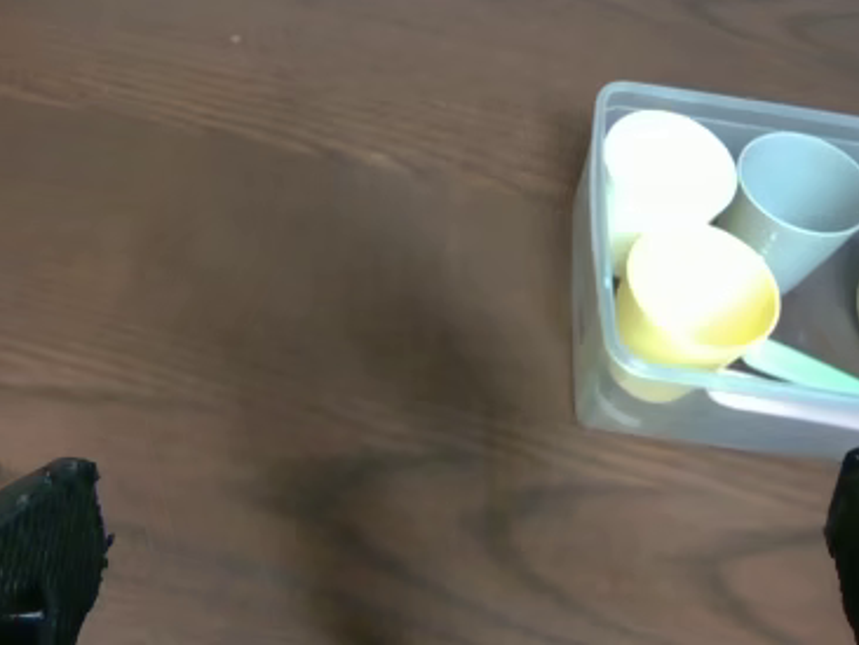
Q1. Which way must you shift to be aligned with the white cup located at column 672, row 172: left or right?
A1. Right!

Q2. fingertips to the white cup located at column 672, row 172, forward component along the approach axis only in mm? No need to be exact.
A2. Around 323 millimeters to go.

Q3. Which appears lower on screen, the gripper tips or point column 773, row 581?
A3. In the image, point column 773, row 581 appears lower than the gripper tips.

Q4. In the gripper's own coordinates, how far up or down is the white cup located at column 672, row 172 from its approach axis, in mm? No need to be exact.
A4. Go 89 millimeters down.

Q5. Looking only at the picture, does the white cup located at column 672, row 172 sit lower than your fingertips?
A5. No.

